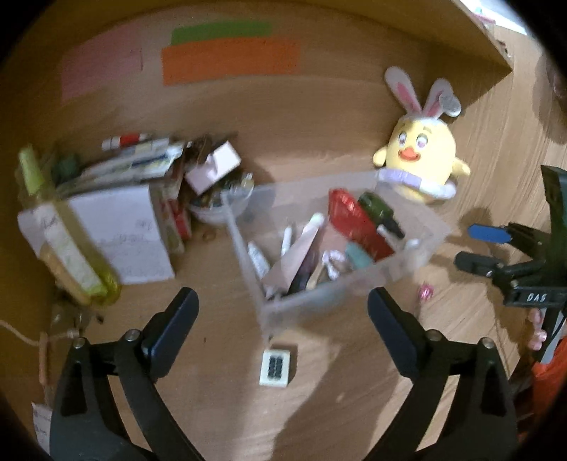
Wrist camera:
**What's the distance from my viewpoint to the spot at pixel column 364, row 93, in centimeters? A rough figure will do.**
34

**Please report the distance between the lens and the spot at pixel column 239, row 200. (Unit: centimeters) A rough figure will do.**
27

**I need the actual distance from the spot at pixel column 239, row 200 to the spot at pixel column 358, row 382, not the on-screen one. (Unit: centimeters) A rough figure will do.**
25

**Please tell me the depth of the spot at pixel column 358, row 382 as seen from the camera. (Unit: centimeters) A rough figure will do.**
17

